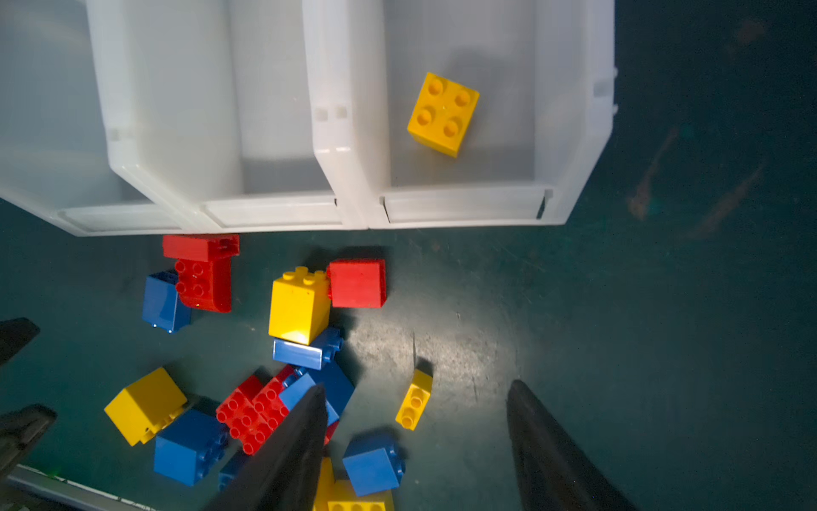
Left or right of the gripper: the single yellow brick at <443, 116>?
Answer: right
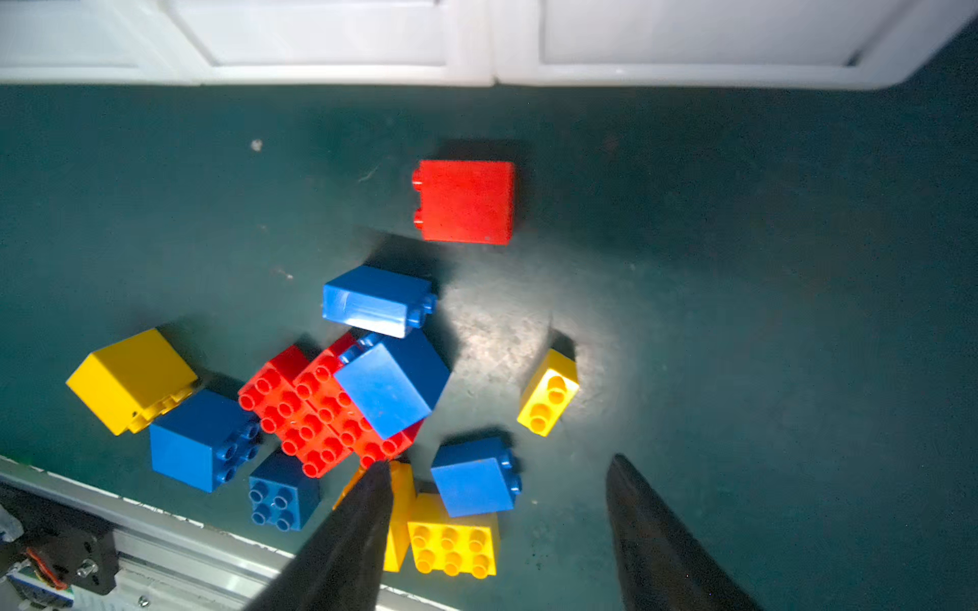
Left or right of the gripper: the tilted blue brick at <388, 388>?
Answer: left
